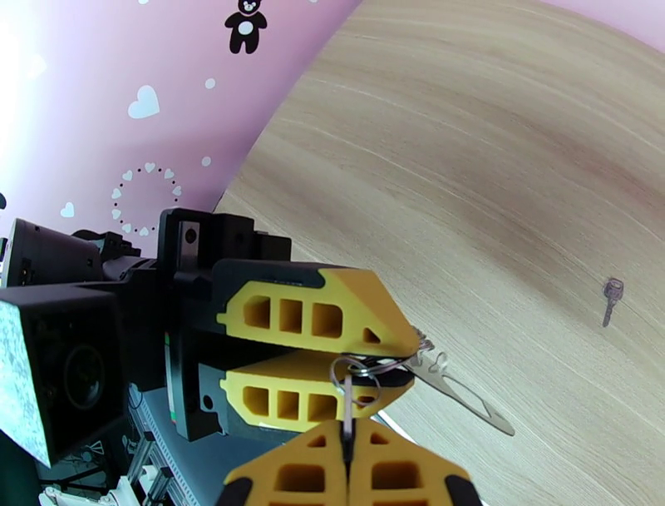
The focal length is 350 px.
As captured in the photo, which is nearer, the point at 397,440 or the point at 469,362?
the point at 397,440

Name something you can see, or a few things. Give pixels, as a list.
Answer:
- keyring (344, 397)

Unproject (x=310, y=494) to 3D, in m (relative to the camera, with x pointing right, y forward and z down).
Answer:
(-0.007, 0.058, 0.047)

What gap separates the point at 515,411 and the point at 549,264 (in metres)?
0.17

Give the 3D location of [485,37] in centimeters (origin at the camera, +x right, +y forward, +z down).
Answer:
(23.5, 44.7, -37.2)

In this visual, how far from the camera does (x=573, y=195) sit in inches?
13.41

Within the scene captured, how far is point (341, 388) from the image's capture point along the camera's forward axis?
99 mm

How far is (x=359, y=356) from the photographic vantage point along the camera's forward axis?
0.363 ft

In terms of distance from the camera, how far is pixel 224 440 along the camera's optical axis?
541 millimetres

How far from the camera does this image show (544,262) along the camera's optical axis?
349 mm

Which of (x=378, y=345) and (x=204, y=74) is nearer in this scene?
(x=378, y=345)

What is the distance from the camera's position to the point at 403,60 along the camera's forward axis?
52.7 cm

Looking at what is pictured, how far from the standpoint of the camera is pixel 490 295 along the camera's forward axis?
377 millimetres

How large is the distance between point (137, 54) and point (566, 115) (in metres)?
0.73

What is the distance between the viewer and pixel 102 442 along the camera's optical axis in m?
1.82

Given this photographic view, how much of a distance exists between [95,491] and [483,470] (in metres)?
3.08

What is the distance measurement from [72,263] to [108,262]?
6.7 cm

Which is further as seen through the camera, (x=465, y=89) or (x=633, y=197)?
(x=465, y=89)
